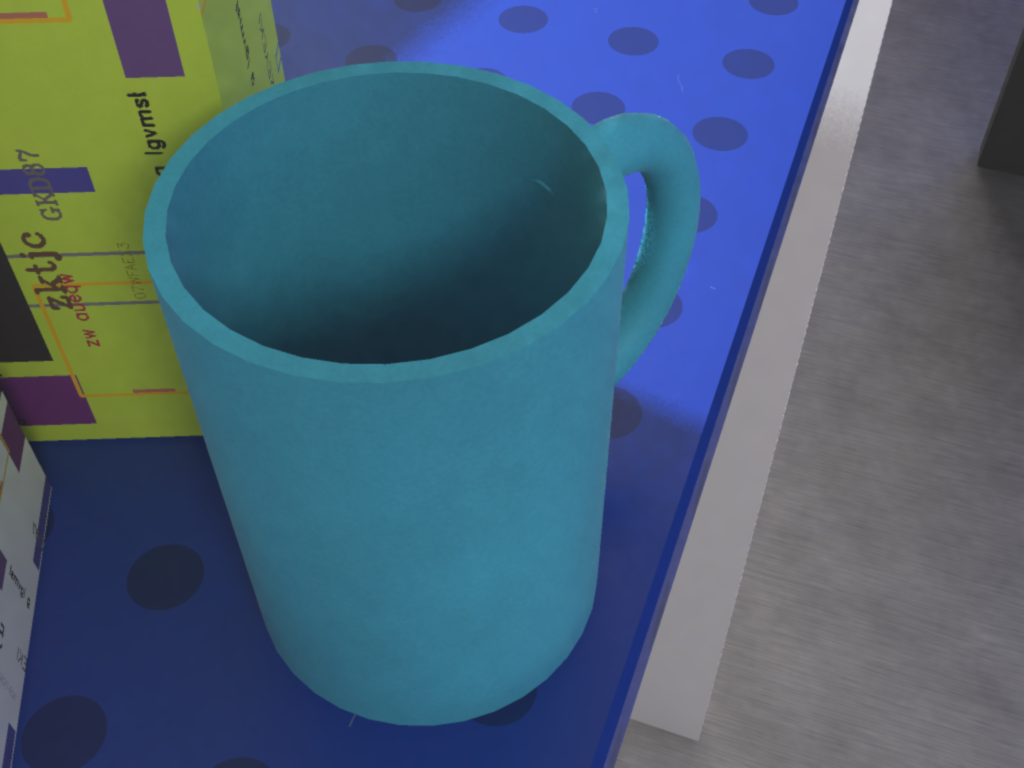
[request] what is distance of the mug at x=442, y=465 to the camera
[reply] Roughly 15.6 cm from the viewpoint.
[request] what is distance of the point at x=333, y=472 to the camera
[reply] Roughly 15.7 cm from the viewpoint.
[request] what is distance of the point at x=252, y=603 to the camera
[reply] Roughly 23.1 cm from the viewpoint.
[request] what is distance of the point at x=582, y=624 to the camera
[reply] Roughly 22.3 cm from the viewpoint.
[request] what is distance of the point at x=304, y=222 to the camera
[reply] Roughly 19.9 cm from the viewpoint.
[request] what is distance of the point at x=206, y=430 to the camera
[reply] Roughly 17.3 cm from the viewpoint.
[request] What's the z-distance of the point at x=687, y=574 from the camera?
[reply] 84.6 cm.
